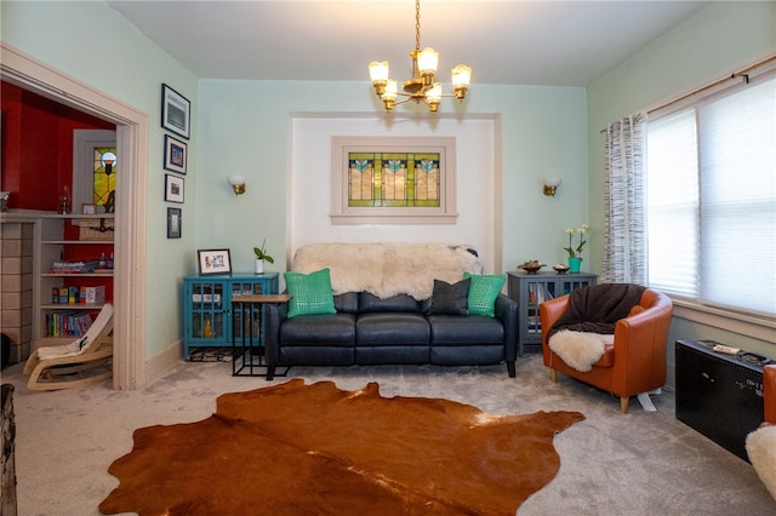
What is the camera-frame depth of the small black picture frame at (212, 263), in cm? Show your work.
Edge pixels: (197, 262), (231, 262)
True size across the line of sight ~ 35.7 cm
Apparent size = 231 - 197 = 34 px
Focal length ~ 410 px
Depth = focal length * true size / apparent size = 410 * 35.7 / 34 = 430.5 cm
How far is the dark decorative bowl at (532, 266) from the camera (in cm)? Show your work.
Edge pixels: (518, 265), (546, 265)
True size across the line of sight ~ 29.1 cm
Apparent size = 546 - 518 = 28 px
Depth = focal length * true size / apparent size = 410 * 29.1 / 28 = 426.1 cm
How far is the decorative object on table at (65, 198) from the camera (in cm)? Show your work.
Edge pixels: (64, 185), (64, 214)
True size across the line of sight ~ 32.7 cm
Apparent size = 214 - 185 = 29 px
Depth = focal length * true size / apparent size = 410 * 32.7 / 29 = 462.3 cm
